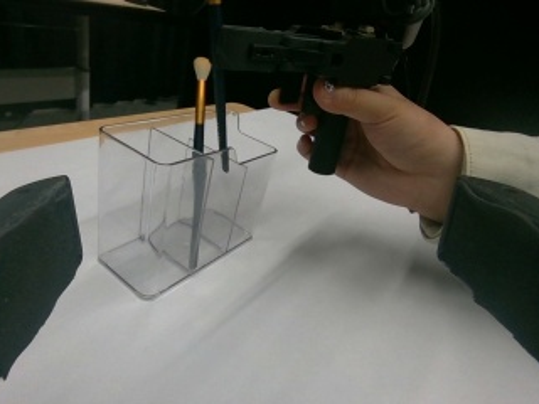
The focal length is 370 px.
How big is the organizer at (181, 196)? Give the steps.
Real size: about 12.5 cm
Edges: (186, 115), (186, 276)
Size in pixels = 276 - 115 = 161 px
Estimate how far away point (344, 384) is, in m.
0.218
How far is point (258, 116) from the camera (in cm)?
69.5
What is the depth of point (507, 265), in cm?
7.1
